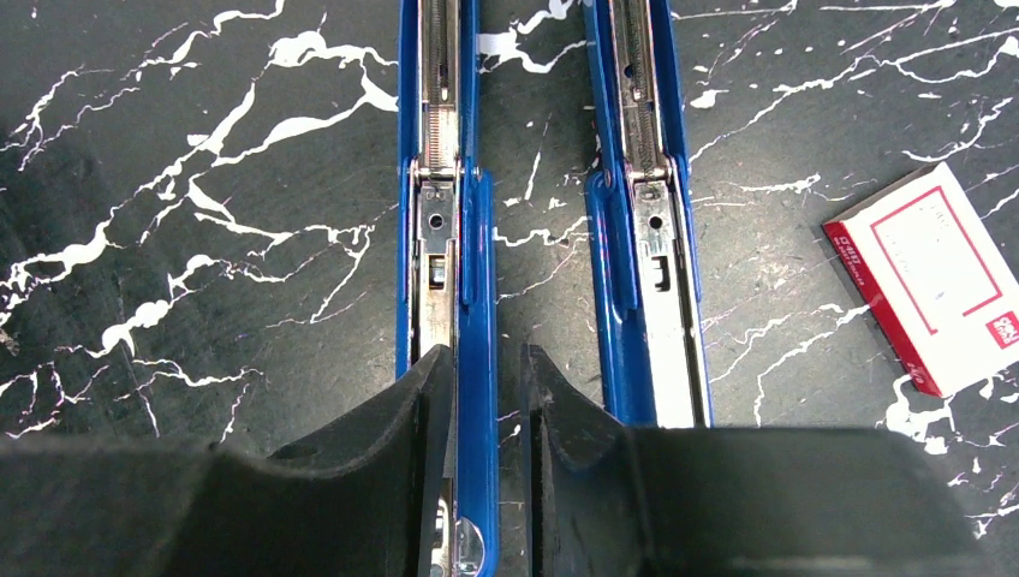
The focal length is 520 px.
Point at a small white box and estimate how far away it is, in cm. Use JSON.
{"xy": [911, 239], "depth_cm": 17.0}
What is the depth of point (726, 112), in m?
0.183
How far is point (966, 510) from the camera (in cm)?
18.1
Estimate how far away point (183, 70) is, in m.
0.189
